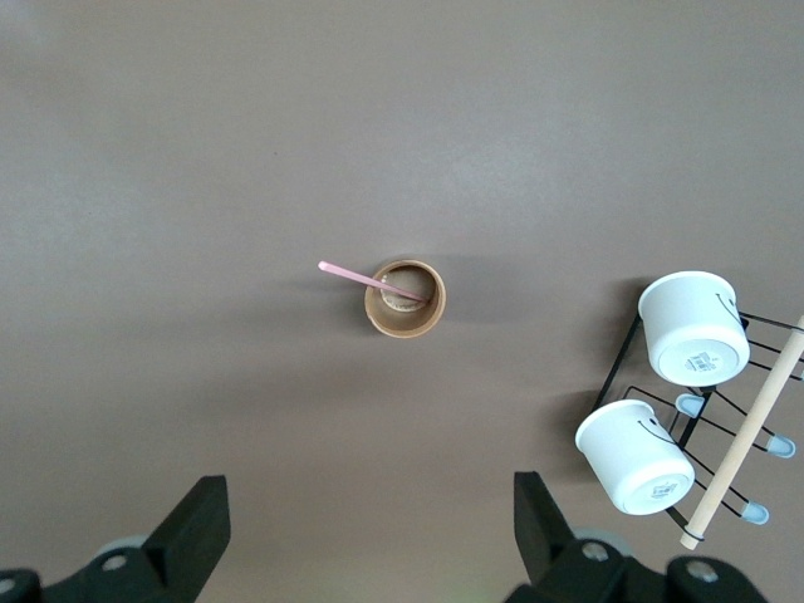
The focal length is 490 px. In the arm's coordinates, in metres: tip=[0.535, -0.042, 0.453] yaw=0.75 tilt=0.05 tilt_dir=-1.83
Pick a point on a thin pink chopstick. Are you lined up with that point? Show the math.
Thin pink chopstick: pixel (359, 279)
Going straight down, the gripper lands at: (406, 302)
Gap right in the picture ≈ -0.040 m
Gap up in the picture ≈ 0.041 m
Picture right, in the arm's axes = (cos(yaw), sin(yaw)) = (cos(0.75), sin(0.75)) = (0.732, 0.682)
Picture up, in the arm's axes = (-sin(yaw), cos(yaw)) = (-0.682, 0.732)
Move = gap right × picture right + gap up × picture up = -0.040 × (0.732, 0.682) + 0.041 × (-0.682, 0.732) = (-0.057, 0.003) m
Target = tip + move = (0.535, -0.042) + (-0.057, 0.003) = (0.478, -0.039) m
Distance to move = √((-0.057)² + 0.003²) = 0.057 m
Lined up (within 0.02 m)? 0.057 ≥ 0.02, so no
